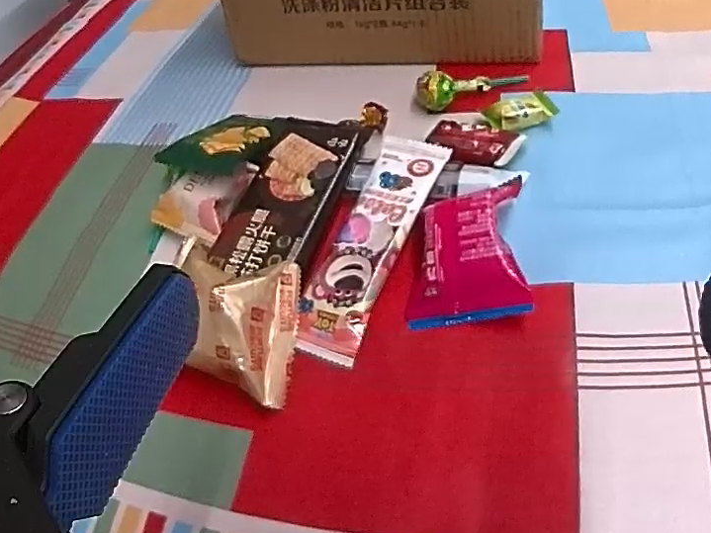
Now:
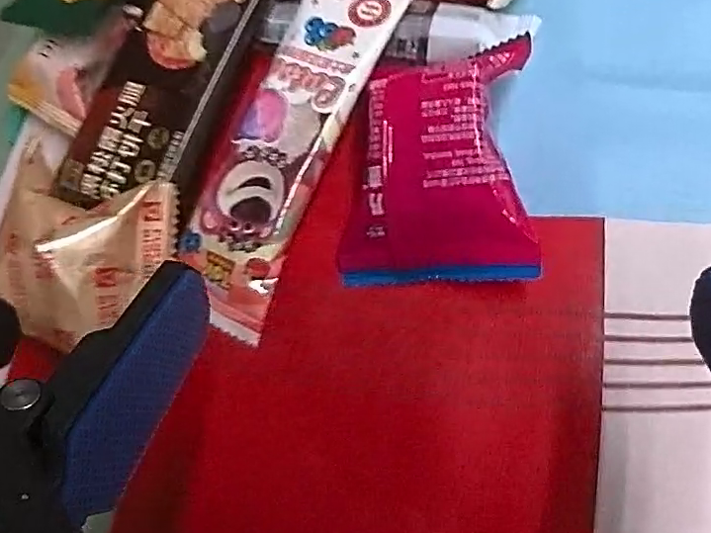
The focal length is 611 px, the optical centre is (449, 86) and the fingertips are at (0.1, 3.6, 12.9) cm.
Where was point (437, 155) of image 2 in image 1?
[468, 241]
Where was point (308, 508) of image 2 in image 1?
[387, 465]
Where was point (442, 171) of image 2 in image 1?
[471, 250]
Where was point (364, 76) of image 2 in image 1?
[419, 205]
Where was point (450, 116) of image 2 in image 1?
[475, 219]
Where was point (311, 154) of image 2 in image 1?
[387, 250]
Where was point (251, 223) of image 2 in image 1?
[350, 290]
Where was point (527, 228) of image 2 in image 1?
[524, 284]
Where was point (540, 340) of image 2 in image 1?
[536, 352]
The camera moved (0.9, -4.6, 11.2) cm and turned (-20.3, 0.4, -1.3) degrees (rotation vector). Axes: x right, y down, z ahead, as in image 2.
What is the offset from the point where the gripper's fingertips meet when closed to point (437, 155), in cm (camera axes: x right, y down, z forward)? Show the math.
Same point in image 1: (468, 241)
Lens distortion: small
Corrected for the turn = (468, 241) rotated by (20.3, -0.4, 1.3) degrees = (462, 21)
Parallax in y = 21 - 155 = -134 px
Pixels from centre = 21 - 86 = -65 px
Depth = (focal length * move down - pixels from centre * move ahead) / parallax = (611 * (-4.6) - (-65) * 11.2) / (-134) = (-2810.6 - (-728)) / (-134) = -2082.6 / (-134) = 15.5 cm
Right of the camera = (x - centre x) * depth / focal length = (437 - 449) * 15.5 / 611 = -0.3 cm
Down from the camera = (y - centre y) * depth / focal length = (155 - 86) * 15.5 / 611 = 1.8 cm
From the fingertips = (right, down, depth) - fingertips = (-0.3, 1.8, 15.5) - (0.1, 3.6, 12.9) = (-0.4, -1.8, 2.6) cm
Would the fingertips close on that exact spot? no
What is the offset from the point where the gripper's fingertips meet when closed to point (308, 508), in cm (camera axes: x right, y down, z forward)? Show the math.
Same point in image 1: (387, 465)
Lens distortion: large, but it has little effect on this depth
Corrected for the turn = (387, 465) rotated by (20.3, -0.4, 1.3) degrees = (386, 209)
Parallax in y = 209 - 508 = -299 px
Pixels from centre = 209 - 86 = 123 px
Depth = (focal length * move down - pixels from centre * move ahead) / parallax = (611 * (-4.6) - 123 * 11.2) / (-299) = (-2810.6 - 1377.6) / (-299) = -4188.2 / (-299) = 14.0 cm
Right of the camera: about -4.0 cm
Down from the camera: about 12.0 cm
From the fingertips = (right, down, depth) - fingertips = (-4.0, 12.0, 14.0) - (0.1, 3.6, 12.9) = (-4.1, 8.4, 1.1) cm
Would the fingertips close on that exact spot? no
